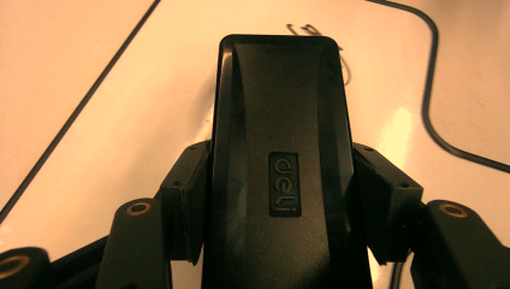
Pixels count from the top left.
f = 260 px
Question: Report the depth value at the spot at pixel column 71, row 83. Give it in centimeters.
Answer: 14.5

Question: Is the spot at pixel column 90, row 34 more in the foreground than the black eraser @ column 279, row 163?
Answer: No.

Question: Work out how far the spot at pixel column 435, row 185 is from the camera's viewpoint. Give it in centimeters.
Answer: 11.3

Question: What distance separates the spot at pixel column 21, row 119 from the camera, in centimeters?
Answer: 13.7

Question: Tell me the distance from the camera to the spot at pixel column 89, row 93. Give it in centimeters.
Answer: 13.9

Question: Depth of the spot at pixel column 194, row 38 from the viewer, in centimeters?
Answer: 14.9

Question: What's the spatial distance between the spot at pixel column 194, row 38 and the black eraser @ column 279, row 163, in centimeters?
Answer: 10.6

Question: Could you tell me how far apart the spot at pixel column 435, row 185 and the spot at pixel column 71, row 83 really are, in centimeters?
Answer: 19.1

